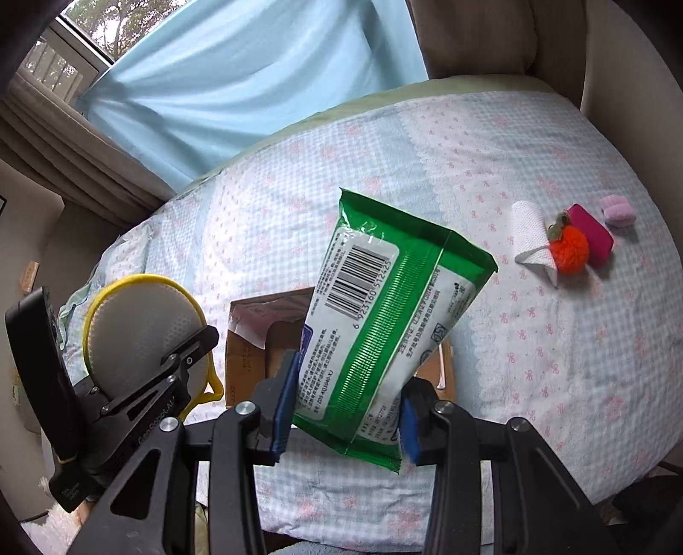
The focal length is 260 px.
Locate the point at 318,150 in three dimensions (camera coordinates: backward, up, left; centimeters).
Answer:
(-58.2, 34.9, 5.8)

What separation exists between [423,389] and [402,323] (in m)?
0.025

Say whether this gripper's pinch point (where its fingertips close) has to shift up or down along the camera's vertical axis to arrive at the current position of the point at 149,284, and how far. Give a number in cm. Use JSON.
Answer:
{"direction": "up", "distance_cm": 4.1}

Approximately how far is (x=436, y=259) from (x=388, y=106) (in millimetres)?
659

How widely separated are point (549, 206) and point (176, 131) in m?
1.258

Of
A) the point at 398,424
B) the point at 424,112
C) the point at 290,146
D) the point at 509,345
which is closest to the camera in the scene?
the point at 398,424

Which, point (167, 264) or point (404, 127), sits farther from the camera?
point (167, 264)

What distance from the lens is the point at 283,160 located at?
0.622 metres

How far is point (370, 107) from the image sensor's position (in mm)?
575

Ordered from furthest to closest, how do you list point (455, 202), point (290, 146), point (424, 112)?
point (290, 146) → point (424, 112) → point (455, 202)

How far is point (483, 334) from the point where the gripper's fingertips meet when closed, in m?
0.290

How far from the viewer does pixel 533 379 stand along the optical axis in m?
0.280

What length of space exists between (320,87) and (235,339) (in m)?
0.893

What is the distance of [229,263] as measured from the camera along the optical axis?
0.572m

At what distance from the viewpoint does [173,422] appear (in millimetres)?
61

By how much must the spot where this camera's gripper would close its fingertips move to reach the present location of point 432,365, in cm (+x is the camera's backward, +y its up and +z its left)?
(-21.4, -6.8, -12.6)

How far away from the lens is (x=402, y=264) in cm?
8.7

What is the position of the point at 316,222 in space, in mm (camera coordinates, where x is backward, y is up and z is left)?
(-508, 137, 49)

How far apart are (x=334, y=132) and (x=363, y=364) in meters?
0.653

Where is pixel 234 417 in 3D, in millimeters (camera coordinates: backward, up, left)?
(-67, -38, 32)

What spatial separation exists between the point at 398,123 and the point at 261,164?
38.7 cm

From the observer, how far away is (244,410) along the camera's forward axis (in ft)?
0.234

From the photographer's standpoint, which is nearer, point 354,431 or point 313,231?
point 354,431

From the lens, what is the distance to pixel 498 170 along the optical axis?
0.393 m

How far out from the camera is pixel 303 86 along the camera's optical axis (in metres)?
0.727

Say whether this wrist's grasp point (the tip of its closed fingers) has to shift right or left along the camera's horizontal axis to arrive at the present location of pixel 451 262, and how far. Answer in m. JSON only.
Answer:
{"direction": "right", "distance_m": 0.036}

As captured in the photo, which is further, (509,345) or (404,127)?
(404,127)
